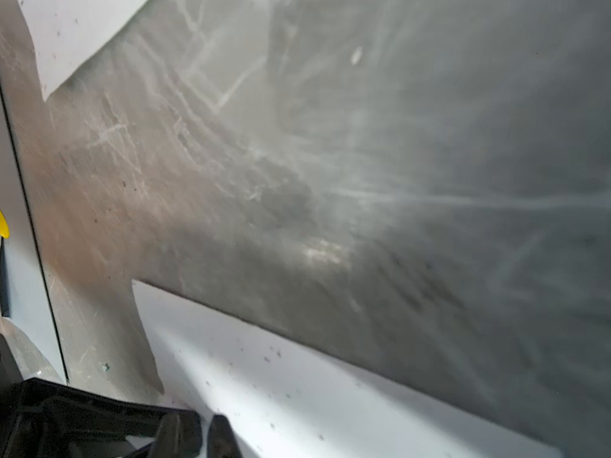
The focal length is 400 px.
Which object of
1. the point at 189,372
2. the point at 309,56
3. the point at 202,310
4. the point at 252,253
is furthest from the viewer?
the point at 189,372

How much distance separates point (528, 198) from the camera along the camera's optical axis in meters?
0.074

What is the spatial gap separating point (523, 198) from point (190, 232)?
0.281 feet

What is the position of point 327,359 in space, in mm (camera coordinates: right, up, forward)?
(4, -31, 111)

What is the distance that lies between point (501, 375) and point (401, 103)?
0.050 metres

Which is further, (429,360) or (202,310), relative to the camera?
(202,310)

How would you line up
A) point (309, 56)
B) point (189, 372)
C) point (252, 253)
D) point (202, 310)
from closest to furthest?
point (309, 56) → point (252, 253) → point (202, 310) → point (189, 372)

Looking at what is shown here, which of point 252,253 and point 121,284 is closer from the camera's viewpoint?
point 252,253

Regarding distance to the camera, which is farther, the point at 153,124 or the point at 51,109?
the point at 51,109

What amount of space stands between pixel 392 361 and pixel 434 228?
1.29 inches

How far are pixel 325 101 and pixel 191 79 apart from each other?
1.54 inches

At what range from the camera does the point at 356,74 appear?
0.079 m

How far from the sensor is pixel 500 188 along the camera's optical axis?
7.5cm

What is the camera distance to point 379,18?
0.242 ft

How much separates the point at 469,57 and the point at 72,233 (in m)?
0.178

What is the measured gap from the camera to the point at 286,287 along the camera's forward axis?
0.109 metres

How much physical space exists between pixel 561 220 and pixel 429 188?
0.018 meters

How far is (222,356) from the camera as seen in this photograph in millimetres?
139

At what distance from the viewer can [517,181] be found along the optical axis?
0.074 m

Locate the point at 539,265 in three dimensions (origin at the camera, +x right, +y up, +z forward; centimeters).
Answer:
(3.5, -0.5, 7.7)

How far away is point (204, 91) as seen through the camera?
0.326ft

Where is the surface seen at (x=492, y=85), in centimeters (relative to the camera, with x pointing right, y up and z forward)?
(2.7, 2.1, 7.0)

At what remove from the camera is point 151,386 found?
185 millimetres
